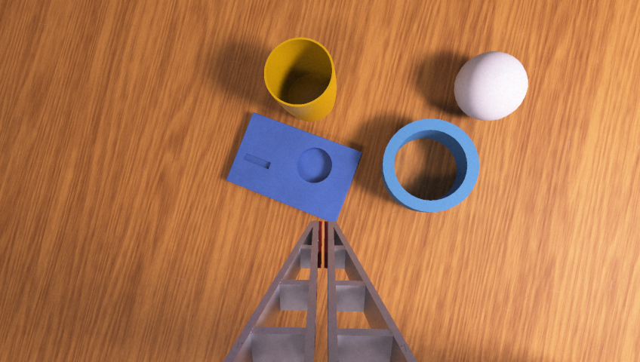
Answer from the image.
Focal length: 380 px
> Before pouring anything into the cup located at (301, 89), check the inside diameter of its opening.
3 in
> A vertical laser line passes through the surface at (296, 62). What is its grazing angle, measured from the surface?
4 degrees
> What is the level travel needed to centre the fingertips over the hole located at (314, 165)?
3 in
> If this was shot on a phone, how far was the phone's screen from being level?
8 degrees
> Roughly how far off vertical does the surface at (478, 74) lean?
55 degrees
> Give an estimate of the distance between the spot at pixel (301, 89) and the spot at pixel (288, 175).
4 in
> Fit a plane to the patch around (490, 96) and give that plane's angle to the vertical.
54 degrees
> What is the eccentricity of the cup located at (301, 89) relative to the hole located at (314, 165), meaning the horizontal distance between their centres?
3 in
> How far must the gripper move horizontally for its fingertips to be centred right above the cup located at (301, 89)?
6 in
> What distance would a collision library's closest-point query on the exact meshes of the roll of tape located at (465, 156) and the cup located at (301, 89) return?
3 in
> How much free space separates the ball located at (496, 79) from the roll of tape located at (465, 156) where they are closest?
1 in
